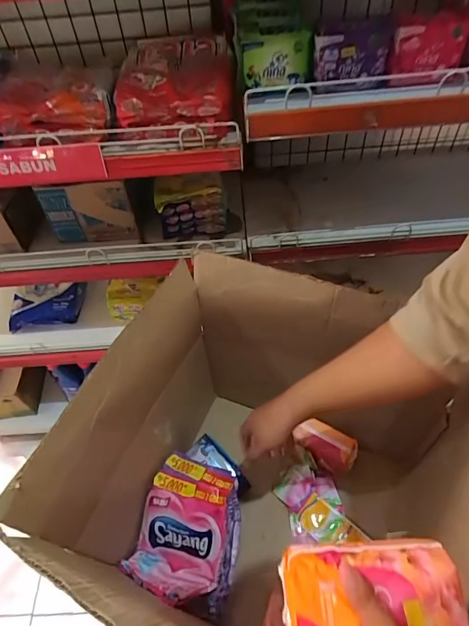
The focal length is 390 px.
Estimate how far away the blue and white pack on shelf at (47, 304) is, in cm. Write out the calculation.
Edge pixels: (11, 311), (84, 299)
Real size ~ 19.7 cm
Size in pixels = sqrt((84 - 11)**2 + (311 - 299)**2) = 74 px
Depth = focal length * real size / size in pixels = 390 * 19.7 / 74 = 103.8 cm
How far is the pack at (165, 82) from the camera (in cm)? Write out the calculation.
Edge pixels: (115, 83), (231, 83)
Real size ~ 20.3 cm
Size in pixels = 231 - 115 = 116 px
Depth = focal length * real size / size in pixels = 390 * 20.3 / 116 = 68.2 cm
